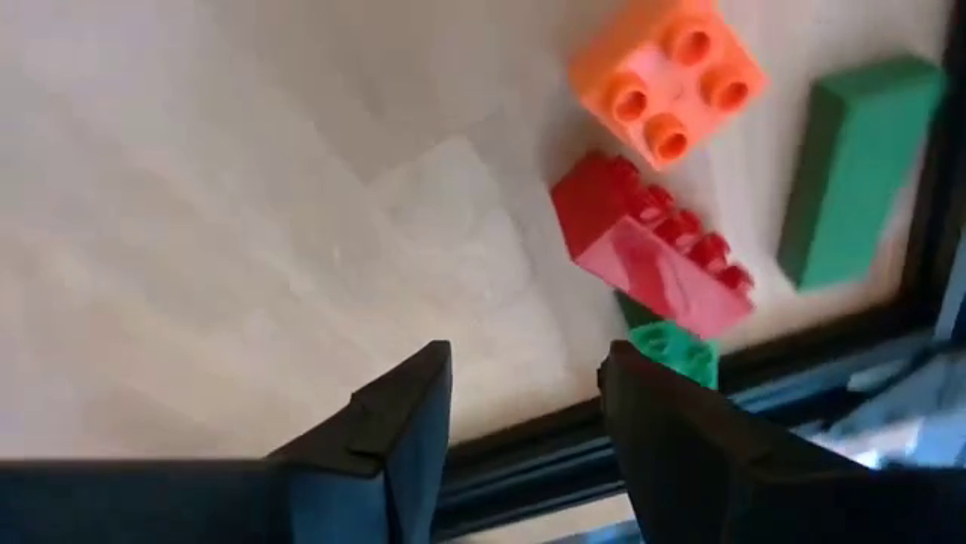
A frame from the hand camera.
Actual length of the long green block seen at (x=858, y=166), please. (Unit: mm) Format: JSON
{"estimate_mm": 77}
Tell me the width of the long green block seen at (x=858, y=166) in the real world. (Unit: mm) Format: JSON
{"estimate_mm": 30}
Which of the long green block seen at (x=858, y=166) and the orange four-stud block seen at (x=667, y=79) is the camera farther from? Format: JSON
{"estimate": "long green block"}
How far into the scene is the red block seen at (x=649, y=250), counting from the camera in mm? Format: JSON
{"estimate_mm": 132}
